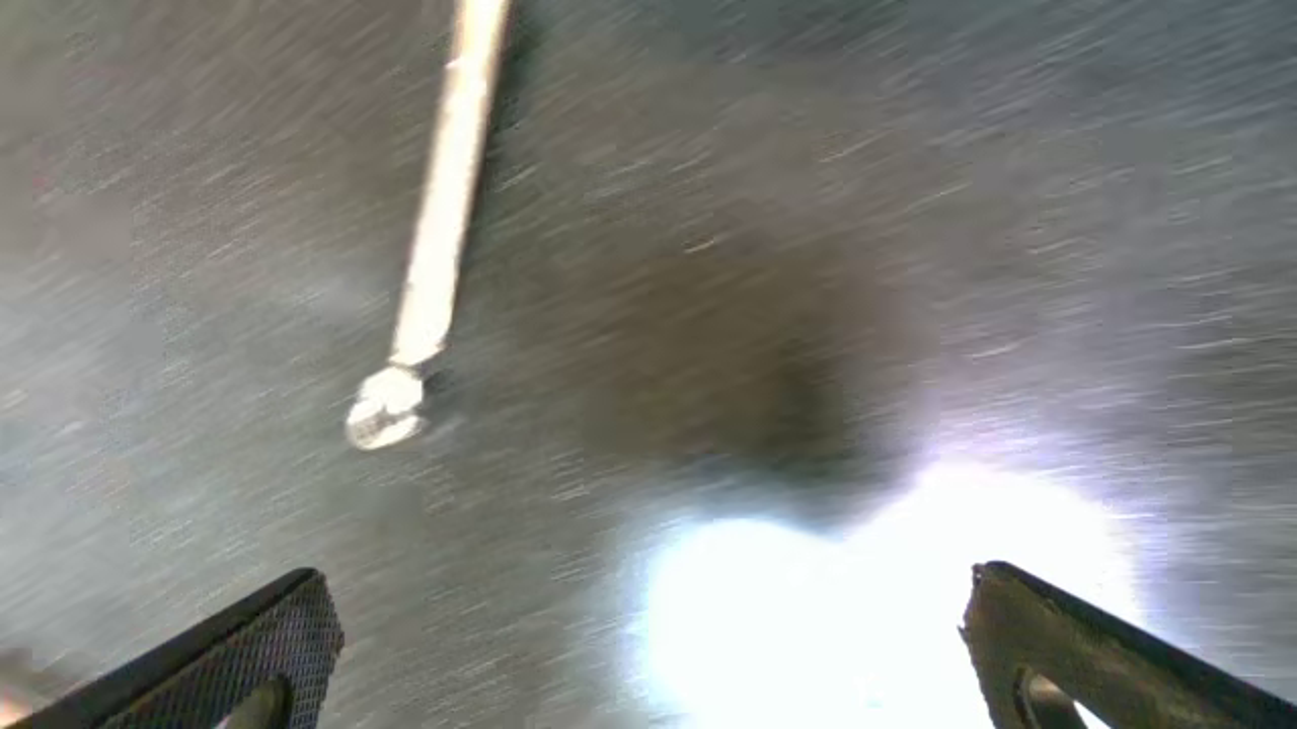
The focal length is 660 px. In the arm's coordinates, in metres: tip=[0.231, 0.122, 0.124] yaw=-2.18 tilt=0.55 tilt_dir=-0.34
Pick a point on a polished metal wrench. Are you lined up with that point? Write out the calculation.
Polished metal wrench: pixel (386, 422)
Where the gripper would land: (717, 498)
Error right in the image ~ -0.122 m
Error up in the image ~ 0.021 m
Image right, in the arm's axes = (cos(yaw), sin(yaw)) = (cos(-2.18), sin(-2.18)) = (-0.572, -0.820)
Image up, in the arm's axes = (-sin(yaw), cos(yaw)) = (0.820, -0.572)
Move = error right * image right + error up * image up = -0.122 * (-0.572, -0.820) + 0.021 * (0.820, -0.572) = (0.087, 0.088) m
Target = tip + move = (0.231, 0.122) + (0.087, 0.088) = (0.318, 0.210) m
Distance to move = sqrt(0.087**2 + 0.088**2) = 0.124 m
Lined up (within 0.02 m)? 0.124 >= 0.02, so no
